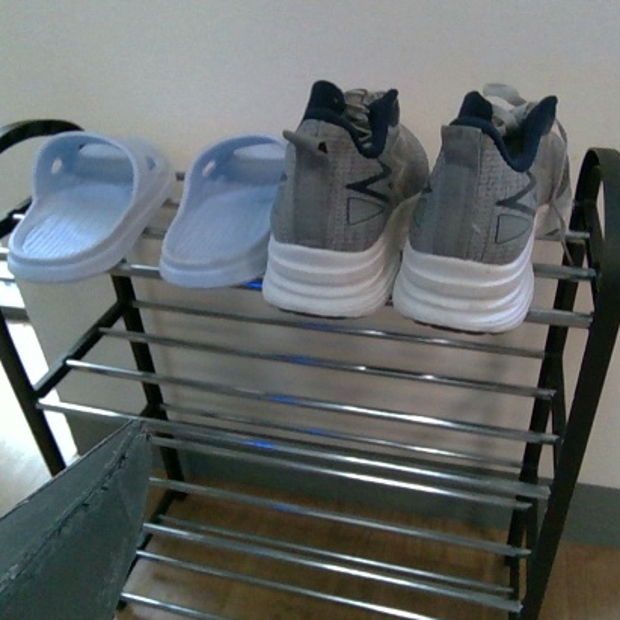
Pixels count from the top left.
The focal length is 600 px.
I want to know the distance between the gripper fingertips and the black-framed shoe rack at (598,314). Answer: ~276 mm
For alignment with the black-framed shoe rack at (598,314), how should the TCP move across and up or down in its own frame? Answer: right 132 mm / down 105 mm
